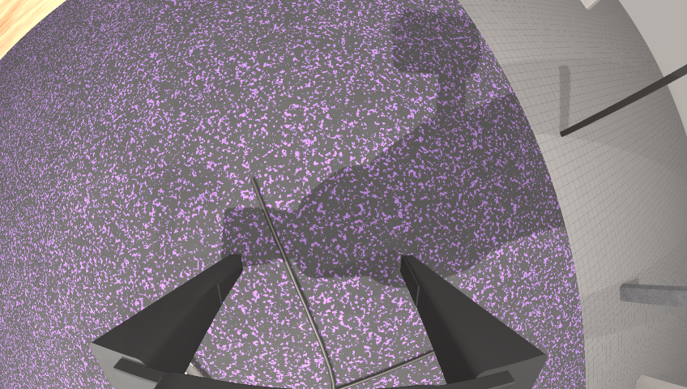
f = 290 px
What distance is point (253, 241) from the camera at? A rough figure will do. 179 millimeters.
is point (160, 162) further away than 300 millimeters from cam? No.
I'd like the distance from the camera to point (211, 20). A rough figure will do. 204 millimeters.
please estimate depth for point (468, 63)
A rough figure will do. 216 millimeters.
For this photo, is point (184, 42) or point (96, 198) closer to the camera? Point (96, 198).
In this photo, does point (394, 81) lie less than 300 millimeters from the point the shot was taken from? Yes.
